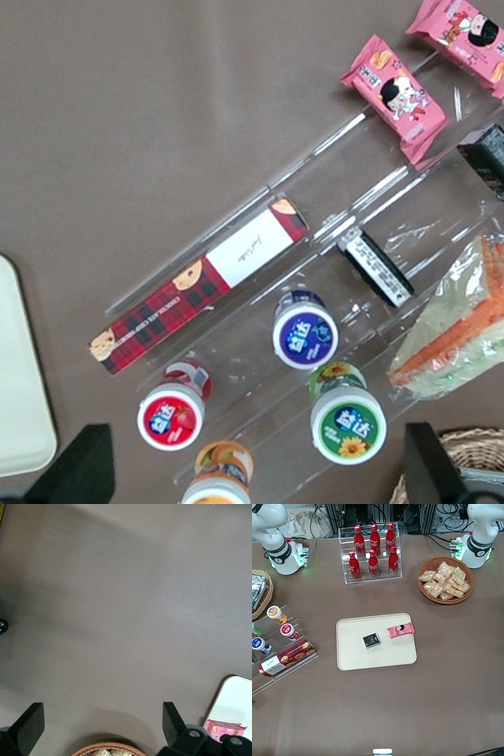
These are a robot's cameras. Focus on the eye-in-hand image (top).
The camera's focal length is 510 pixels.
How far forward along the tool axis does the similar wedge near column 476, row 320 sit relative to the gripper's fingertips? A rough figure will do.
21 cm.
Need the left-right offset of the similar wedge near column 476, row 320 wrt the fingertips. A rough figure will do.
Right 14 cm.
